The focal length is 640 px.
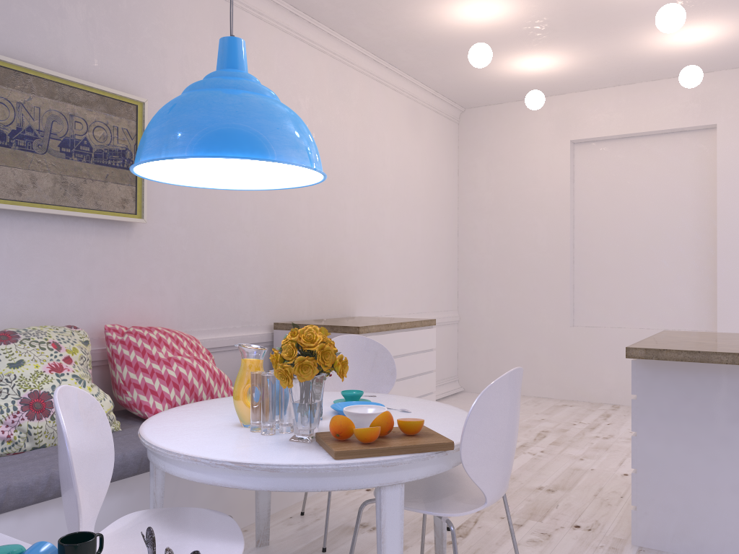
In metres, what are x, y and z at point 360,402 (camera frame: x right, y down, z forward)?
(-0.03, 0.47, 2.39)

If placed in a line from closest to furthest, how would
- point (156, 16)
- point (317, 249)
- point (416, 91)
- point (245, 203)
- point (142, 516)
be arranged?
point (142, 516) → point (156, 16) → point (245, 203) → point (317, 249) → point (416, 91)

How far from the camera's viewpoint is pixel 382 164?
17.7 feet

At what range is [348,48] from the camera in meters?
4.89

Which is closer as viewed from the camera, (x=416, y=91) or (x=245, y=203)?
(x=245, y=203)

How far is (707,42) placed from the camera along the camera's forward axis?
482cm

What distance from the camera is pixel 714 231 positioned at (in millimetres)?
5584

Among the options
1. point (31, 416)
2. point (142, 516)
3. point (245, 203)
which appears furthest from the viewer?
point (245, 203)

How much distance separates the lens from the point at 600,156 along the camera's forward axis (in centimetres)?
609

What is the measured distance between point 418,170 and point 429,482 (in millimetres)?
4172

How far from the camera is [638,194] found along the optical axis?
5.91 metres

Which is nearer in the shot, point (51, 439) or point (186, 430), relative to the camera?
point (186, 430)

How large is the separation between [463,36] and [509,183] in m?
2.01

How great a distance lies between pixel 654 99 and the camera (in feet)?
18.8

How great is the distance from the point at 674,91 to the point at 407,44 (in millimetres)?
2512

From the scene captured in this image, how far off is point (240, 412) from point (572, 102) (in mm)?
5132

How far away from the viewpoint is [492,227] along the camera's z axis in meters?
6.51

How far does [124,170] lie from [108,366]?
0.96 meters

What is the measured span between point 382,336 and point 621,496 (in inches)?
62.9

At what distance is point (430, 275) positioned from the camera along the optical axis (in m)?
6.15

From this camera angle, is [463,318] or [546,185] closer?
[546,185]

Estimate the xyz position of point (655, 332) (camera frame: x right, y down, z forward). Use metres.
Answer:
(2.54, 0.49, 5.69)

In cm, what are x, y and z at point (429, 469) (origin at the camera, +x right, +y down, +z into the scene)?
(17, 54, 180)
